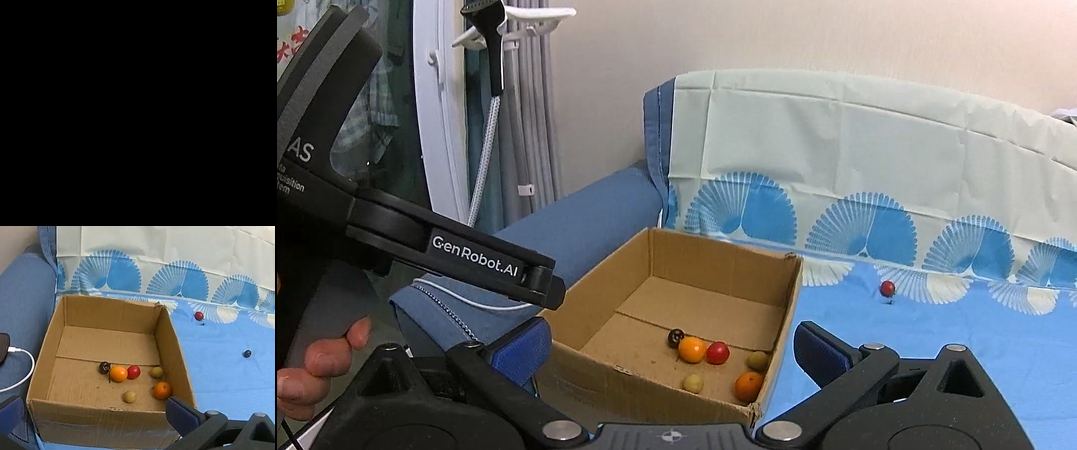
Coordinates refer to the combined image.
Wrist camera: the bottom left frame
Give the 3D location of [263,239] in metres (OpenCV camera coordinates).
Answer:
(0.608, -0.449, 0.827)

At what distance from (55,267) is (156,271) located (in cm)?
38.0

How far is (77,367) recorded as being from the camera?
0.51m

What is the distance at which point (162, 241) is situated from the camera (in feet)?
2.52

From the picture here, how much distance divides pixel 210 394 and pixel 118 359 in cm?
26.2

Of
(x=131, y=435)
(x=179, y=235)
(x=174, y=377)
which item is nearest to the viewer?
(x=131, y=435)

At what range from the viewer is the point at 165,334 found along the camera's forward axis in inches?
22.24

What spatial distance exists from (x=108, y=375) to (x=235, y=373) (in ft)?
1.28

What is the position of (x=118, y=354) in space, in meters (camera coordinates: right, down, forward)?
(-0.050, 0.041, 0.568)

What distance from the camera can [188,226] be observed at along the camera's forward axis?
75.9 cm

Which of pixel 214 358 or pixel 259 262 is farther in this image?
pixel 259 262

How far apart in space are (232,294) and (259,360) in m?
0.36

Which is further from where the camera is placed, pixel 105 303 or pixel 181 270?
pixel 181 270

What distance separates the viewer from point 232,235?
802 millimetres

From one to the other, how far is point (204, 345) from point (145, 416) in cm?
43.5

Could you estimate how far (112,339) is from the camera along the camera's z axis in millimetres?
608

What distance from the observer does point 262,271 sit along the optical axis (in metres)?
0.89

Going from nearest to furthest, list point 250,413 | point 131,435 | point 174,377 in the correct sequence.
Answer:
point 131,435 → point 174,377 → point 250,413

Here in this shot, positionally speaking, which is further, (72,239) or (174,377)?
(72,239)

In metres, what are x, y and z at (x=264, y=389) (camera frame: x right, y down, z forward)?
(0.402, 0.150, 0.588)

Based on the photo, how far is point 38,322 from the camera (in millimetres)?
485

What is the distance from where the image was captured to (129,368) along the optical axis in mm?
511

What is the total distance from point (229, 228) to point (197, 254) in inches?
7.86
